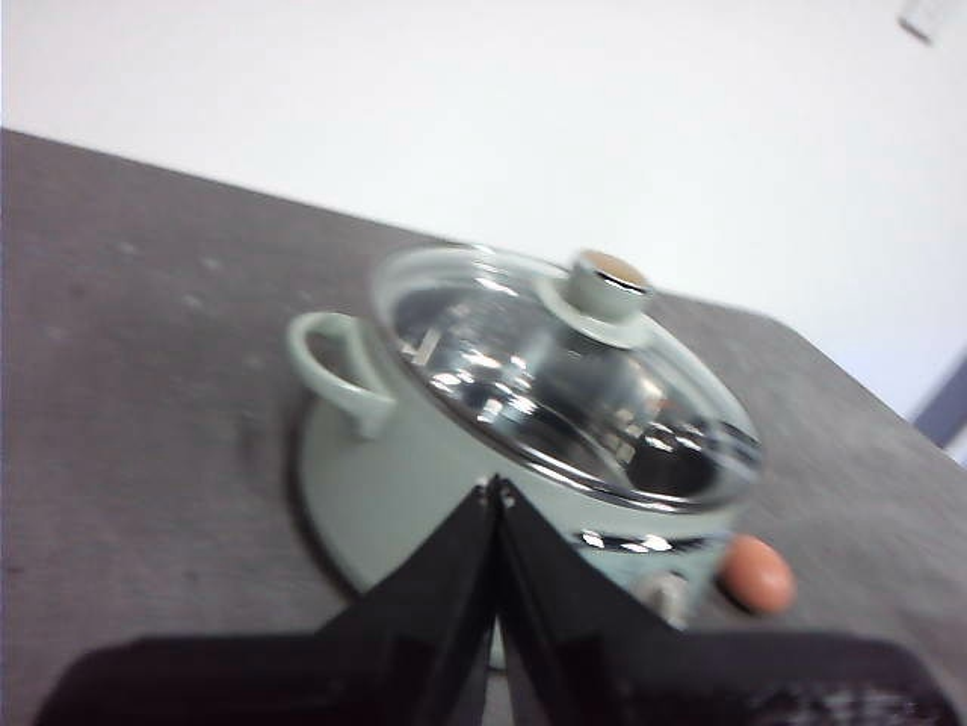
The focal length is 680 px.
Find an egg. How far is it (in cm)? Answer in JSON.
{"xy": [757, 575], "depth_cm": 48.5}
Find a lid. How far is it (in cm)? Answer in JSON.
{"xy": [585, 424], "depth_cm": 48.0}
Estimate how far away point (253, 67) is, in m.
0.69
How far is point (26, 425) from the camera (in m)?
0.37
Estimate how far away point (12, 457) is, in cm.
34.9
